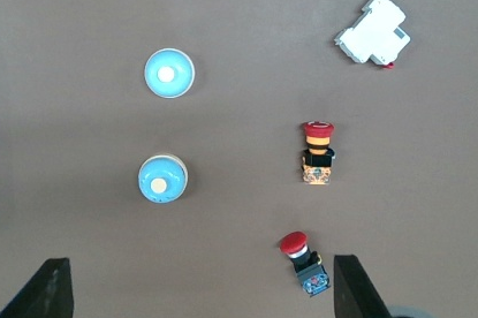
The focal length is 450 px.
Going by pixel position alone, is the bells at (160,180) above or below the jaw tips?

Above

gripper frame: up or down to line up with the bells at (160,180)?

Down

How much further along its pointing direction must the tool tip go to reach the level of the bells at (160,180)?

About 38.7 centimetres

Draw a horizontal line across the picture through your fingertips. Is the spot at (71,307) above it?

No

